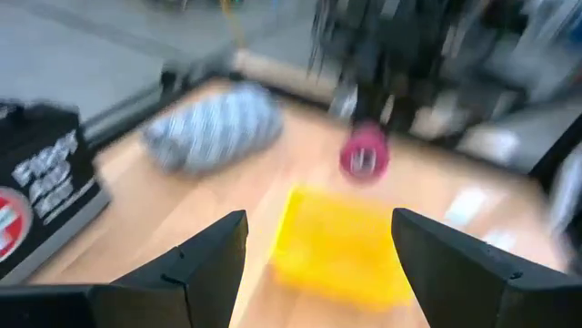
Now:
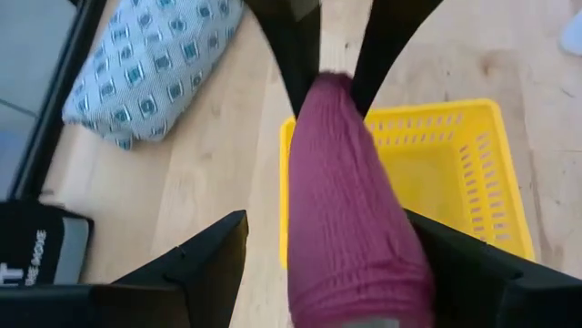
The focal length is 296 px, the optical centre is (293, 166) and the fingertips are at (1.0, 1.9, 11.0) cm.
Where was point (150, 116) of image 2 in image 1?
[203, 154]
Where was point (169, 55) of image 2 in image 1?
[233, 128]
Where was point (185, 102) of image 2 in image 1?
[224, 161]
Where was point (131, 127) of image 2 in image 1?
[188, 154]
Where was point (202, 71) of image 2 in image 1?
[241, 153]
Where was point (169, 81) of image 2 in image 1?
[225, 143]
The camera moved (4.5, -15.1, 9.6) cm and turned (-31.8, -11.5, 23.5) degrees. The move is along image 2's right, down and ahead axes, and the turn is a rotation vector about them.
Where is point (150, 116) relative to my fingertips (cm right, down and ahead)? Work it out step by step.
Match in image 1: (203, 154)
Lens distortion: small
Without the rotation = (203, 154) rotated by (31.8, 11.5, -23.5) degrees = (222, 8)
Parallax in y = 8 - 116 = -108 px
Pixels from centre = 8 - 166 = -158 px
Depth = (focal length × move down - pixels from centre × move ahead) / parallax = (296 × (-15.1) - (-158) × 9.6) / (-108) = (-4469.6 - (-1516.8)) / (-108) = -2952.8 / (-108) = 27.3 cm
Right of the camera = (x - centre x) × depth / focal length = (150 - 293) × 27.3 / 296 = -13.2 cm
Down from the camera = (y - centre y) × depth / focal length = (116 - 166) × 27.3 / 296 = -4.6 cm
Offset = (right, down, depth) - fingertips = (-13.2, -4.6, 27.3) - (1.0, 1.9, 11.0) = (-14.2, -6.5, 16.3) cm
If I closed now, would that point be between the fingertips? no
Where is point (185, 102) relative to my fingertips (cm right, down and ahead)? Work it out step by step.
Match in image 1: (224, 161)
Lens distortion: small
Without the rotation = (224, 161) rotated by (31.8, 11.5, -23.5) degrees = (246, 5)
Parallax in y = 5 - 102 = -97 px
Pixels from centre = 5 - 166 = -161 px
Depth = (focal length × move down - pixels from centre × move ahead) / parallax = (296 × (-15.1) - (-161) × 9.6) / (-97) = (-4469.6 - (-1545.6)) / (-97) = -2924 / (-97) = 30.1 cm
Right of the camera = (x - centre x) × depth / focal length = (185 - 293) × 30.1 / 296 = -11.0 cm
Down from the camera = (y - centre y) × depth / focal length = (102 - 166) × 30.1 / 296 = -6.5 cm
Offset = (right, down, depth) - fingertips = (-11.0, -6.5, 30.1) - (1.0, 1.9, 11.0) = (-12.0, -8.4, 19.1) cm
If I closed now, would that point be between the fingertips? no
